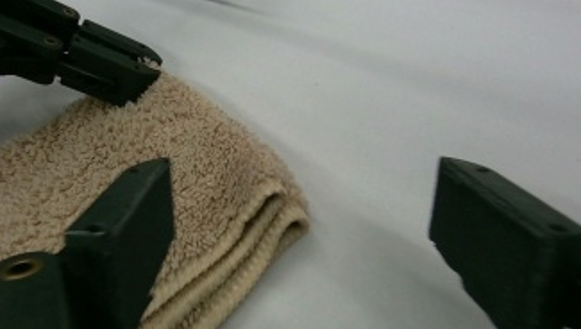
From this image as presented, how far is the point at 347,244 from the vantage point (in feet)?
0.45

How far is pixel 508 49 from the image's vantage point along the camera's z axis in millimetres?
171

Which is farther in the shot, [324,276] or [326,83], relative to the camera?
[326,83]

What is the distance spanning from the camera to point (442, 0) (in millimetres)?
195

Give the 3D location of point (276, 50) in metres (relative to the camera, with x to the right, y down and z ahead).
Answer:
(-0.008, -0.059, 0.200)

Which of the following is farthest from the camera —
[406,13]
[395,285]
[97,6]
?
[97,6]

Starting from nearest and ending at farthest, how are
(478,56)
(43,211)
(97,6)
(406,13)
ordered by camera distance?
(43,211)
(478,56)
(406,13)
(97,6)

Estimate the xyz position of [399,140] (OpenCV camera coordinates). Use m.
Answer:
(0.043, -0.010, 0.157)

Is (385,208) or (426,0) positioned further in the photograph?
(426,0)

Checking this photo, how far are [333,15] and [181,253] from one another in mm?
146

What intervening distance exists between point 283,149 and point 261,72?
50 mm

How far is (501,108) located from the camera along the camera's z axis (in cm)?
15.6

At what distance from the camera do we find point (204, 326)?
125 millimetres

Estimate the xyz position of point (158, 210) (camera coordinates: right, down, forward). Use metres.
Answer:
(-0.029, 0.010, 0.083)

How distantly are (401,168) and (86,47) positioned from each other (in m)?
0.14

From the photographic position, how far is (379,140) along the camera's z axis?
15.9 centimetres

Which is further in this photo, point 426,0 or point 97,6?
point 97,6

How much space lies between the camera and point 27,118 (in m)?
0.21

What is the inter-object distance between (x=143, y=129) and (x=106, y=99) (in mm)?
29

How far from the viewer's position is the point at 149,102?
0.576 feet

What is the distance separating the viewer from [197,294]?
127mm

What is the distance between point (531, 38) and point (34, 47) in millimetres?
209

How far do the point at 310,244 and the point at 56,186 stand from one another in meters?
0.11
